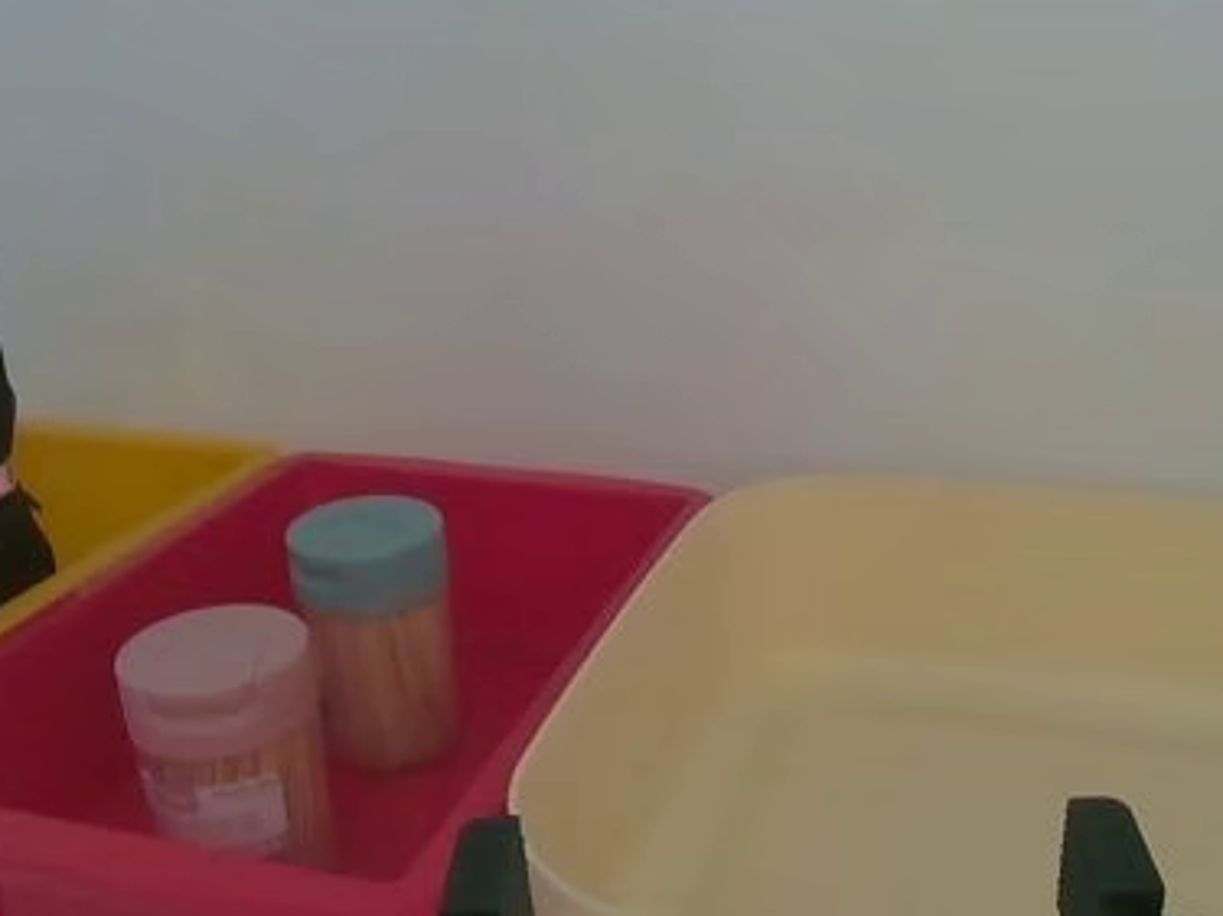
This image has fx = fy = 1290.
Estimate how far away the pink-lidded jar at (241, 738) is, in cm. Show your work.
True size: about 4.6 cm
Endpoints: (135, 748), (320, 731)
Size in the image = sqrt((320 - 135)^2 + (748 - 731)^2) = 186 px
Depth = focal length * true size / size in the image = 1290 * 4.6 / 186 = 31.9 cm
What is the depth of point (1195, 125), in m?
0.445
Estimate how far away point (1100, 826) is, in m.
0.160
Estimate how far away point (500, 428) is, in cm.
55.8
